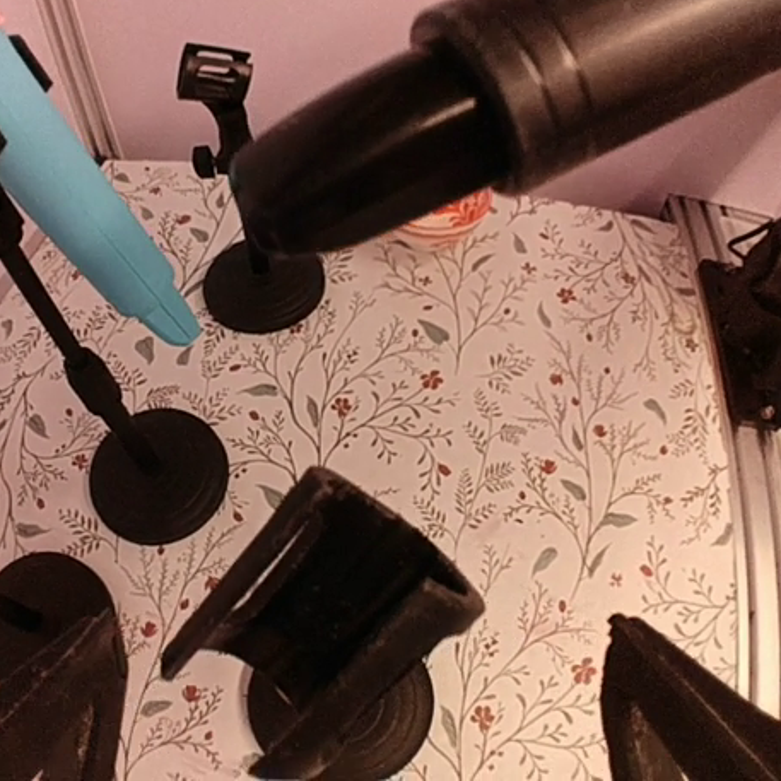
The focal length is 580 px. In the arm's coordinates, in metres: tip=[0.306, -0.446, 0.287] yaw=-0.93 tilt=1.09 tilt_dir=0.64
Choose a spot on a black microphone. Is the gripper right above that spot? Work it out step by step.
Black microphone: pixel (528, 76)
Going straight down, the gripper lands at: (362, 715)
Error right in the image ≈ 0.021 m
Error up in the image ≈ 0.053 m
Image right, in the arm's axes = (cos(yaw), sin(yaw)) = (cos(-0.93), sin(-0.93)) = (0.598, -0.802)
Image up, in the arm's axes = (-sin(yaw), cos(yaw)) = (0.802, 0.598)
Move = error right × image right + error up × image up = 0.021 × (0.598, -0.802) + 0.053 × (0.802, 0.598) = (0.055, 0.015) m
Target = tip + move = (0.306, -0.446) + (0.055, 0.015) = (0.361, -0.431) m
Distance to move = √(0.055² + 0.015²) = 0.057 m
Lined up (within 0.02 m)? 0.057 ≥ 0.02, so no
